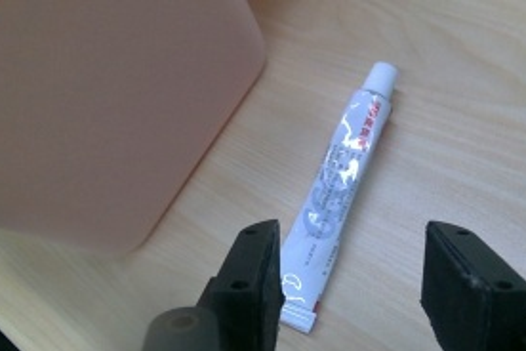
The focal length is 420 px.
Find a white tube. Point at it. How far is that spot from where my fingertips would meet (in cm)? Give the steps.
Where the fingertips would meet: pixel (348, 252), depth ≈ 11.2 cm
White tube: pixel (336, 189), depth ≈ 18.6 cm
Ahead = object depth − fingertip depth = 18.6 − 11.2 = 7.4 cm
Right of the fingertips ≈ 0.0 cm
Down from the fingertips ≈ -2.4 cm
Distance = √(ahead² + right² + down²) = √(7.4² + 0.0² + (-2.4)²) = 7.8 cm
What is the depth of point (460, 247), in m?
0.09
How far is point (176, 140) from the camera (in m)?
0.20
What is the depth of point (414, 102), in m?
0.20
